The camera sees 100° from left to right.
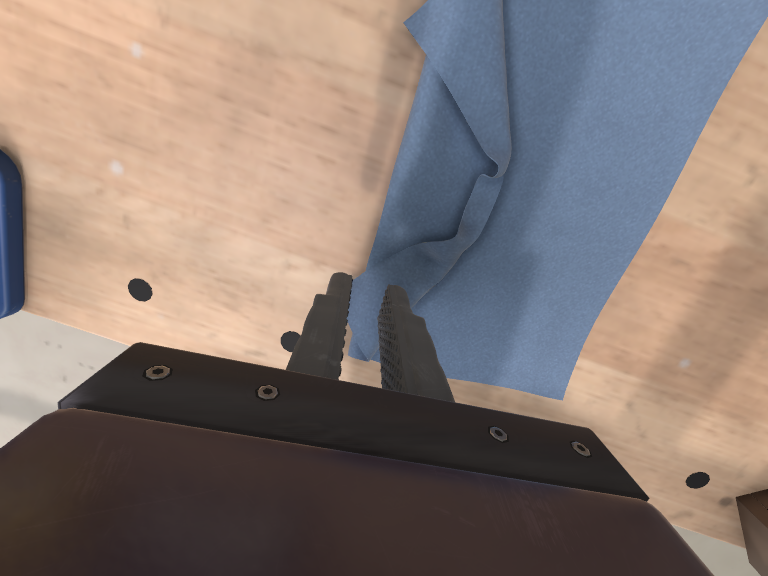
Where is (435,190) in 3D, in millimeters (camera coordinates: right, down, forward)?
(33, -62, 205)

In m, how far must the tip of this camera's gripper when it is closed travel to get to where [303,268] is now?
0.069

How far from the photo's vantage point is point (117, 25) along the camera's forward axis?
0.189 meters

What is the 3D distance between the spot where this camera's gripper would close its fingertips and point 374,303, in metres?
0.034

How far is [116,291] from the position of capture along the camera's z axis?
245mm

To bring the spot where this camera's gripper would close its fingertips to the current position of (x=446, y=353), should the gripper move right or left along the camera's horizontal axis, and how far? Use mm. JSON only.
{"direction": "right", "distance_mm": 59}

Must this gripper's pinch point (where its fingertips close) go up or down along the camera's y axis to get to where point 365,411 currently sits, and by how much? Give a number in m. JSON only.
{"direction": "down", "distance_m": 0.020}

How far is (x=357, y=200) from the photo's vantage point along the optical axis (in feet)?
0.701

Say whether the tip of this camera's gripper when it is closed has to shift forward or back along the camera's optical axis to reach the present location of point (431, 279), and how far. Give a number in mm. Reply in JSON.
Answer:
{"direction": "forward", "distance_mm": 33}

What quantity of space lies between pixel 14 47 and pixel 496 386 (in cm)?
38.9

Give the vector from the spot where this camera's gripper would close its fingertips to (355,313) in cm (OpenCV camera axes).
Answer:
(-0.9, 1.2, 3.6)

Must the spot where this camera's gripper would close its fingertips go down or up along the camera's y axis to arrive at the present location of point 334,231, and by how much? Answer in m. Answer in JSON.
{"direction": "up", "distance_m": 0.045}

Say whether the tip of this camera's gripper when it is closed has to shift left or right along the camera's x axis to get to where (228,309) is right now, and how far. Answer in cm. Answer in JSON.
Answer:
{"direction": "left", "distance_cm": 10.8}

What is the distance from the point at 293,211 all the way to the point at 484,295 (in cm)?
14.5

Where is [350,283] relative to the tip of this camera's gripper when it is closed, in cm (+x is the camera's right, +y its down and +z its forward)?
(-0.7, -0.8, -1.9)

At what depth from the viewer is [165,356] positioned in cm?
6.6

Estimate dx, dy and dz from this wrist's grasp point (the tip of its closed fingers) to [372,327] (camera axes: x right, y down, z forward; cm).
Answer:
(0.3, 2.1, 3.3)

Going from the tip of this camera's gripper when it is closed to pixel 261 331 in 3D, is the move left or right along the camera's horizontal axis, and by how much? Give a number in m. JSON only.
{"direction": "left", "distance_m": 0.084}

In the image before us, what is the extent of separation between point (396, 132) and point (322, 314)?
0.438 feet

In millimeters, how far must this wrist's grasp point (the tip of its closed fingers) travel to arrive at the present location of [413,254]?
53
